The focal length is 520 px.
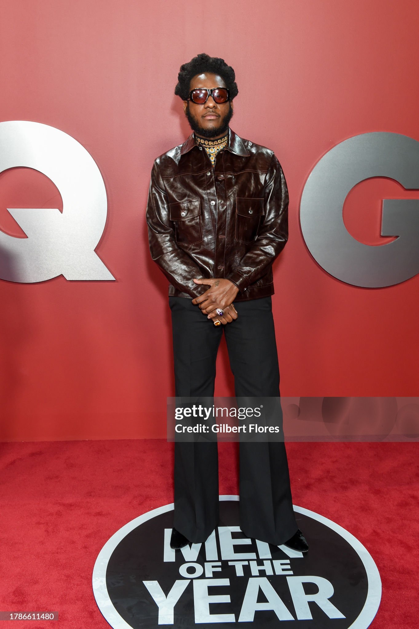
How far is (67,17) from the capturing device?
109 inches

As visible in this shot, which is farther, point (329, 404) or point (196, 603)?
point (329, 404)

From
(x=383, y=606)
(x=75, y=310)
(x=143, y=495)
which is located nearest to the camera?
(x=383, y=606)

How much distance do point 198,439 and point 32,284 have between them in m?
1.48

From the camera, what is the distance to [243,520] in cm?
228

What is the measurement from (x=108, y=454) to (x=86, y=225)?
1351 millimetres

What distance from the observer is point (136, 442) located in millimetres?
3234

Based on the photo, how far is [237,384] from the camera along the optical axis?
2252 millimetres

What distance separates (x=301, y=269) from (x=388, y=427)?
1.16 meters

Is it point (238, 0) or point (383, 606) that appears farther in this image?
point (238, 0)

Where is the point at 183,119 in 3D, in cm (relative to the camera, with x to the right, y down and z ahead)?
(-14, -109, 289)

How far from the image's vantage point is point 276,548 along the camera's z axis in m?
2.21

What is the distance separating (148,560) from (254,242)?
1400 mm

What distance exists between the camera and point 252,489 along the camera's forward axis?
2.23 m

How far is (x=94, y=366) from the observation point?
318cm

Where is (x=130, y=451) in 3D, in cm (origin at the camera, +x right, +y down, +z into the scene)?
(-48, 82, 312)

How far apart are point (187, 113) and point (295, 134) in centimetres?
97

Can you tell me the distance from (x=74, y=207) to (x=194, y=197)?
1.05 m

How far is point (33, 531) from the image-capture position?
2336mm

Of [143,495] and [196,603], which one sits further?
[143,495]

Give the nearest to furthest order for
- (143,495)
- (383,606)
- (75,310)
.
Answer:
(383,606) → (143,495) → (75,310)

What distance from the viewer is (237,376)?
2236 millimetres

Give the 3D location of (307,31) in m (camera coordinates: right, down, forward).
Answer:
(0.53, -1.53, 2.81)
